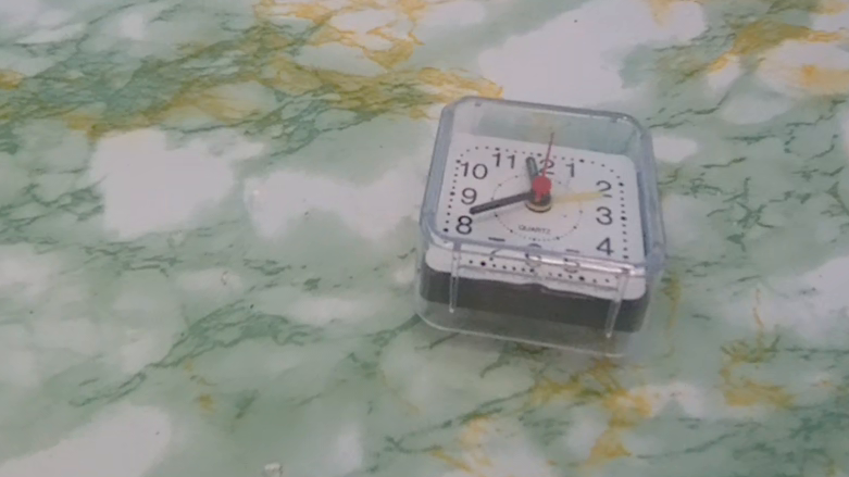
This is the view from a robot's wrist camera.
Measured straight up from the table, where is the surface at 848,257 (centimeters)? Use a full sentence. The surface at 848,257 is 0.0 centimetres above the table.
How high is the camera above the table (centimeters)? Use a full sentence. The camera is 17.5 centimetres above the table.
